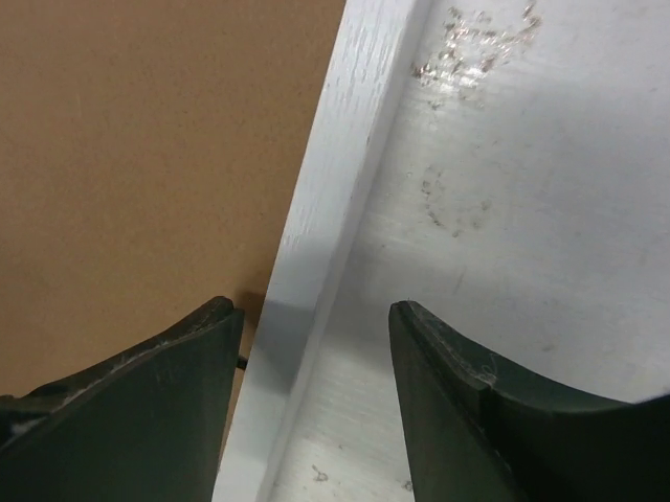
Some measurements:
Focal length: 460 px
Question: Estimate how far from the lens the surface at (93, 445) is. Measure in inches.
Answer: 2.1

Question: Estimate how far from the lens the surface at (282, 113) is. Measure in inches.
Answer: 5.6

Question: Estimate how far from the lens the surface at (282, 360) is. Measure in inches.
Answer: 6.0

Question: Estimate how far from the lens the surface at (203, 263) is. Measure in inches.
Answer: 6.2

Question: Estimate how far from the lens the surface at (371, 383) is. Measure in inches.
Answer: 6.6

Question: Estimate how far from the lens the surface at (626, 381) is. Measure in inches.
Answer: 5.7

